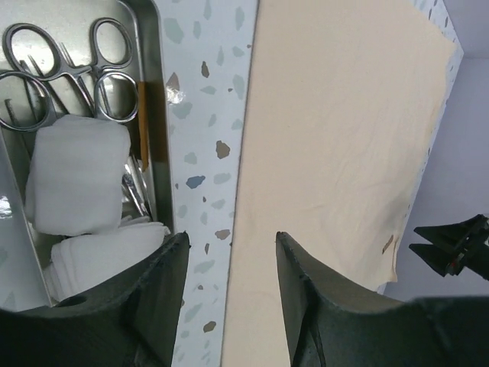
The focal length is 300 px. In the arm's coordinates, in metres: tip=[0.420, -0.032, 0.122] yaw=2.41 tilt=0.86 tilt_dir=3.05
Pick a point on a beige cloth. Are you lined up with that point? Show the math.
Beige cloth: at (347, 93)
Where the gripper would land if it went straight down: (139, 181)
Error right in the picture: about 0.297 m
Error up in the picture: about 0.050 m
Picture right, in the arm's axes = (cos(yaw), sin(yaw)) = (cos(2.41), sin(2.41)) = (-0.744, 0.668)
Picture up, in the arm's axes = (-sin(yaw), cos(yaw)) = (-0.668, -0.744)
Move = error right * picture right + error up * picture up = 0.297 * (-0.744, 0.668) + 0.050 * (-0.668, -0.744) = (-0.254, 0.161) m
Target = tip + move = (0.420, -0.032) + (-0.254, 0.161) = (0.166, 0.129) m
Distance to move = sqrt((-0.254)^2 + 0.161^2) = 0.301 m
Lined up (within 0.02 m)? 0.301 >= 0.02, so no
